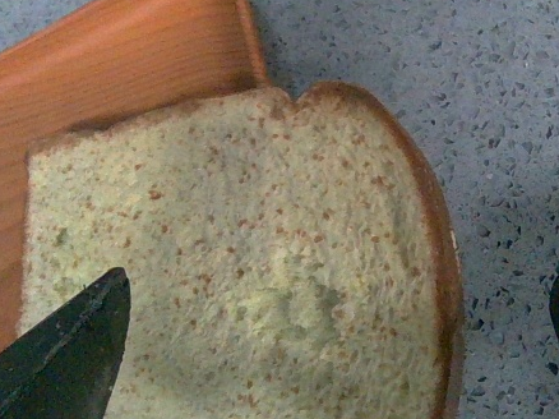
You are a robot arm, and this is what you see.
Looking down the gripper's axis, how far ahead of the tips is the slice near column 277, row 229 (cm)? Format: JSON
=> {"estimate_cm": 2.3}
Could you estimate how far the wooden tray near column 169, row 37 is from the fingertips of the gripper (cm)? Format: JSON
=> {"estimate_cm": 13.1}
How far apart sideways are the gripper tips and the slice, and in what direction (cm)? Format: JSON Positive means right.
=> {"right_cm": -1.3}
